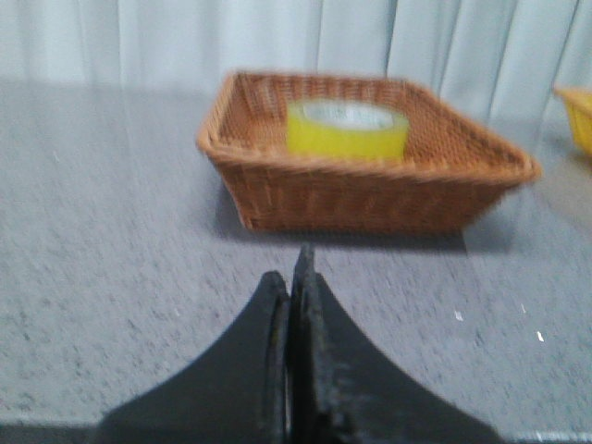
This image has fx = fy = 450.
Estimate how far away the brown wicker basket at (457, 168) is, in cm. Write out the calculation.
Actual size ~ 23.1 cm
Edge pixels: (201, 149), (536, 162)
Apparent size = sqrt((536 - 201)**2 + (162 - 149)**2) = 335 px
Depth = focal length * actual size / apparent size = 450 * 23.1 / 335 = 31.0 cm
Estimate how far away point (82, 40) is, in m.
0.70
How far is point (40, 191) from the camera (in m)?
0.37
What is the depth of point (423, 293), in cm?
28.1
